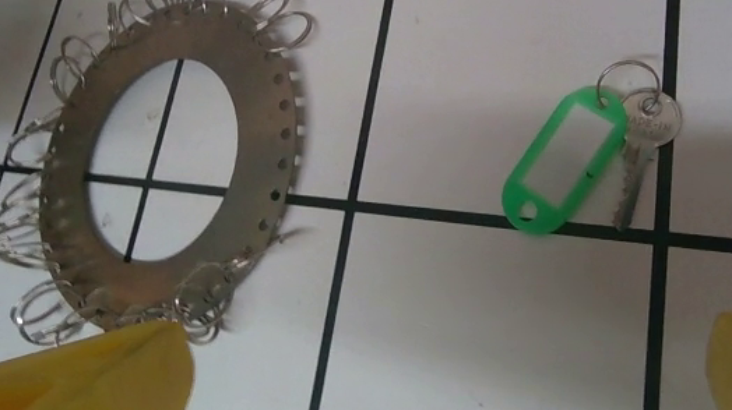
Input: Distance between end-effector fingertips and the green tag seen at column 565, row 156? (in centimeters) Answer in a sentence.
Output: The Euclidean distance from the gripper fingertips to the green tag seen at column 565, row 156 is 8.8 centimeters.
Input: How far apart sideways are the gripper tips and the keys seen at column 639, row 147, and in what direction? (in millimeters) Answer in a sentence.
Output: The lateral move that lines the hand up with the keys seen at column 639, row 147 is 57 millimeters to the right.
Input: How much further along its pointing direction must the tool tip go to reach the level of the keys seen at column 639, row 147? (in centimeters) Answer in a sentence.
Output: The gripper's remaining advance to be level with the keys seen at column 639, row 147 is 7.5 centimeters.
